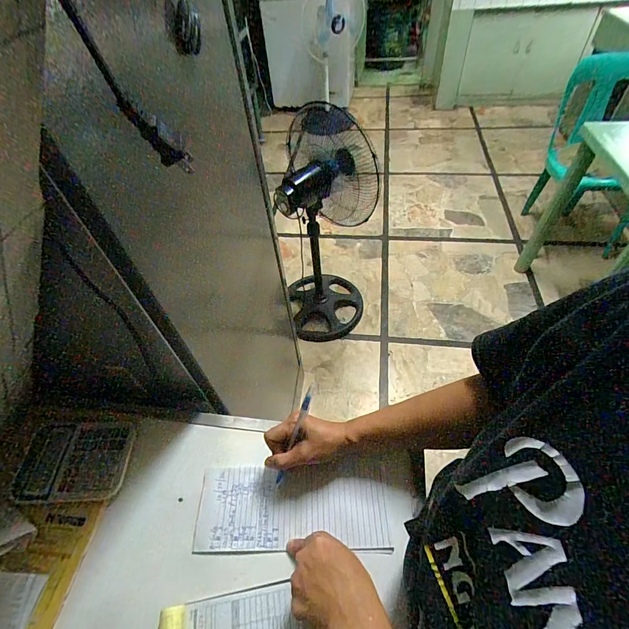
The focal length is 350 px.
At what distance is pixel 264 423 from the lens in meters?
0.557

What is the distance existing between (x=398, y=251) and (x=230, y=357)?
1251mm

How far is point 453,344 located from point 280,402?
87.0 cm

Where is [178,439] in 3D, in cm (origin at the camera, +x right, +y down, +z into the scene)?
(-21.8, 20.0, 55.7)

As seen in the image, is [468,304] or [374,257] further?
[374,257]

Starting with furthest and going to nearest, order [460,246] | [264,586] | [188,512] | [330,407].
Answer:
[460,246], [330,407], [188,512], [264,586]

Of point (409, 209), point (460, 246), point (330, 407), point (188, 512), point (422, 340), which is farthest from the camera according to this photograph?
point (409, 209)

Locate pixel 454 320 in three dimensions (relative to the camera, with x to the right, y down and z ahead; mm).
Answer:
(723, 33, 1798)

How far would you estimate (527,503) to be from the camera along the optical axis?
216 mm

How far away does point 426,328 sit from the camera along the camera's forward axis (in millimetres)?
1773

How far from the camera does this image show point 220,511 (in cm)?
47.5

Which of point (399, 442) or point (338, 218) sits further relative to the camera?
point (338, 218)

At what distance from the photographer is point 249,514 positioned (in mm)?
470

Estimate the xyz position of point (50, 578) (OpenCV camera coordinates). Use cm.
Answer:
(-33.5, 33.5, 44.0)

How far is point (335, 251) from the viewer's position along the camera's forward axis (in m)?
2.356

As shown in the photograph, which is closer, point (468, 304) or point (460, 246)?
point (468, 304)

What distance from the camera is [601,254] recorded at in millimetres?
1971

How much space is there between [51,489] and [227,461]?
24.3cm

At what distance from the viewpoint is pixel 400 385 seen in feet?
5.137

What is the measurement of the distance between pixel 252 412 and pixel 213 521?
1.051 metres

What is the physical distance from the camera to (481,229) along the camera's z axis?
7.548ft

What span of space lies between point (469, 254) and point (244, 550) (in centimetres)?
207.3

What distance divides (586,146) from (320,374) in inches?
61.05
